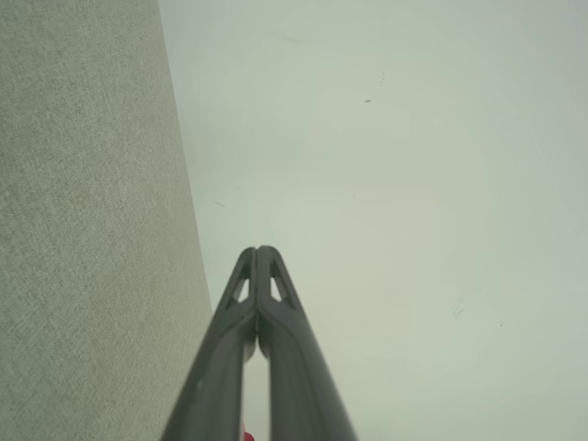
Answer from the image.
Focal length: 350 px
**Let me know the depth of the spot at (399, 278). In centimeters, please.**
62.7 cm

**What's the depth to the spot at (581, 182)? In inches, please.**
22.1 in

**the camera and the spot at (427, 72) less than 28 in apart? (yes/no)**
yes

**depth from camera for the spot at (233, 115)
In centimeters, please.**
51.7 cm

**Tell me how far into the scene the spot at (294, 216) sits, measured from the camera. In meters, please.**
0.582 m

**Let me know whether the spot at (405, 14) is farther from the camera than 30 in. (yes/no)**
no

